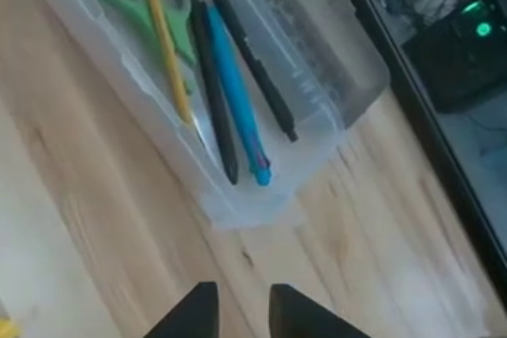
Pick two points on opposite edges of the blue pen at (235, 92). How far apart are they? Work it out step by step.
Physical size ≈ 13.2 cm
Opposite edges: (207, 7), (266, 184)
Apparent size = √((266 − 207)² + (184 − 7)²) = 187 px
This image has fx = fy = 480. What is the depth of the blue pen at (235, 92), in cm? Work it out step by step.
Distance from the camera = focal length × physical size ÷ apparent size = 480 × 13.2 ÷ 187 = 33.9 cm
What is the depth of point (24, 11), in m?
0.266
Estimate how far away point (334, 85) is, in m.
0.426
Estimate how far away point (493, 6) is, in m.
2.398
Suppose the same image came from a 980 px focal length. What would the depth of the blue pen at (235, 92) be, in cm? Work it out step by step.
Distance from the camera = focal length × physical size ÷ apparent size = 980 × 13.2 ÷ 187 = 69.2 cm
